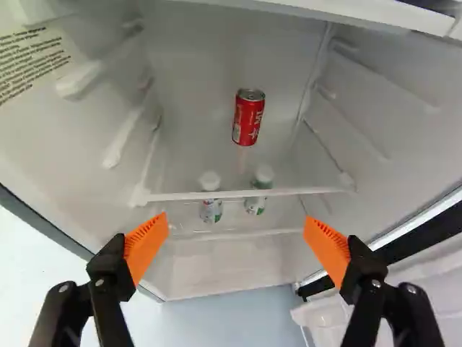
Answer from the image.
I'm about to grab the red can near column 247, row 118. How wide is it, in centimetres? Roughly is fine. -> 5 cm or so.
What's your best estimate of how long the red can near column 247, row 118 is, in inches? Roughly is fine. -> Probably 4 in.
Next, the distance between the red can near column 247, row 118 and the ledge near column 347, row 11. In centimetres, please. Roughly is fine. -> ~21 cm
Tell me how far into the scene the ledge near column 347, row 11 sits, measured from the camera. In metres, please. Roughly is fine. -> Depth: 0.14 m.
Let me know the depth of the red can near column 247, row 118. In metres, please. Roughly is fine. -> I'd estimate 0.34 m.
